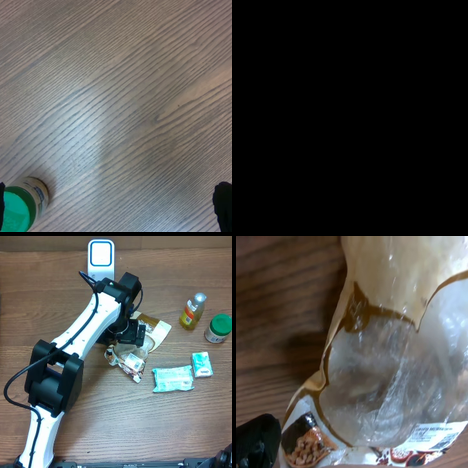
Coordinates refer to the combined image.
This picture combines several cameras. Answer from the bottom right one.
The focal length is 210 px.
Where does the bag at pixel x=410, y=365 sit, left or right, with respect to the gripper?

right

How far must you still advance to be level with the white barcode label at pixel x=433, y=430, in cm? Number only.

2.7

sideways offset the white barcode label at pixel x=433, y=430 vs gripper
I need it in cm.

right by 3.6

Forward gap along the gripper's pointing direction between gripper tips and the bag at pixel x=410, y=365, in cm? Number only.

2.2

